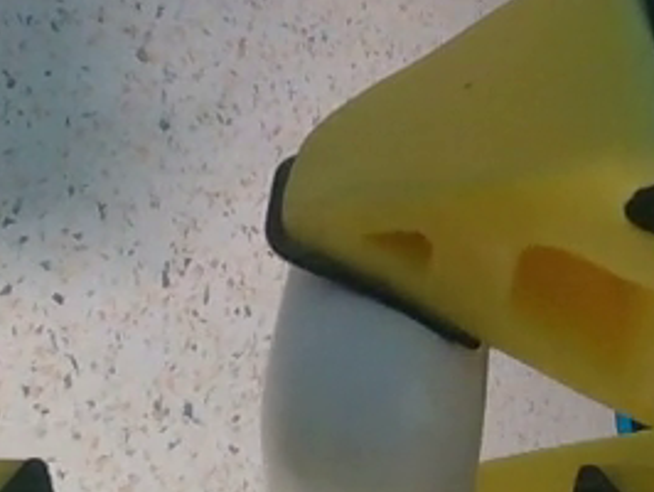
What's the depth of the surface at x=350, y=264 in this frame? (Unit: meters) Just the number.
0.085
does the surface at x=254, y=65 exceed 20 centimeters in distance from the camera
yes
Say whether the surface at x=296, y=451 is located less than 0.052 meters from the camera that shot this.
no
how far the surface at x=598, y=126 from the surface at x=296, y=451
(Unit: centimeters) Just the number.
3.9
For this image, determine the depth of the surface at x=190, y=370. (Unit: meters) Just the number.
0.230
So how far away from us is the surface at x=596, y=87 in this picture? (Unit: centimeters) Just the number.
7.2
